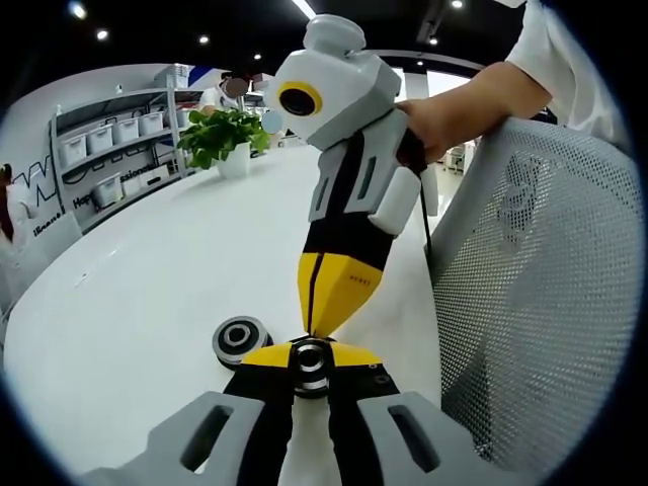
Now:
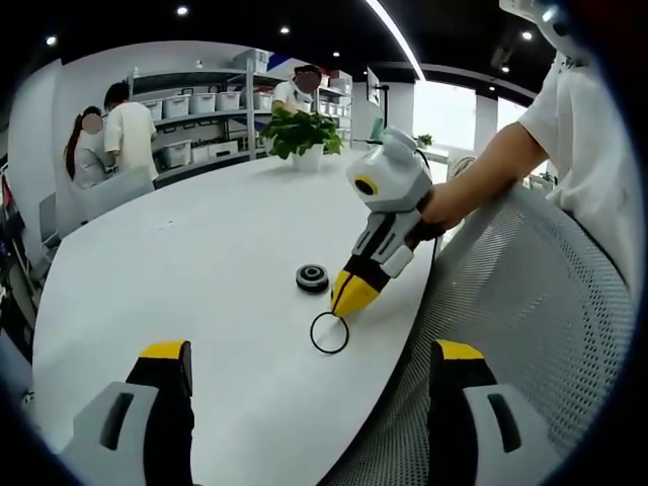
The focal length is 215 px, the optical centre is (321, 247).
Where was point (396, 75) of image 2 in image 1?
hidden
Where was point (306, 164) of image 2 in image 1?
[232, 170]
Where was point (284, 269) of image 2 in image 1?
[200, 329]
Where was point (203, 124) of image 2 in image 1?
[130, 153]
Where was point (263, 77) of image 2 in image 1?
[185, 92]
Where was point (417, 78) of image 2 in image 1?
hidden
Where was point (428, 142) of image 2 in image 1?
hidden
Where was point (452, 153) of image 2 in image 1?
hidden
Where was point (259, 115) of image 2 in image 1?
[186, 133]
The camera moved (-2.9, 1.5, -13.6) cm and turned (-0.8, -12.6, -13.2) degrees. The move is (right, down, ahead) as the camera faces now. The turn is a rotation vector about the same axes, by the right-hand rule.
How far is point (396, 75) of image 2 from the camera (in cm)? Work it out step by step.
In image 1: hidden, so can't triangulate
Estimated depth ≈ 415.9 cm
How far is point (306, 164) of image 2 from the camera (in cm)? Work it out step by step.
In image 1: (232, 170)
Lens distortion: too large to triangulate
Estimated depth ≈ 90.9 cm
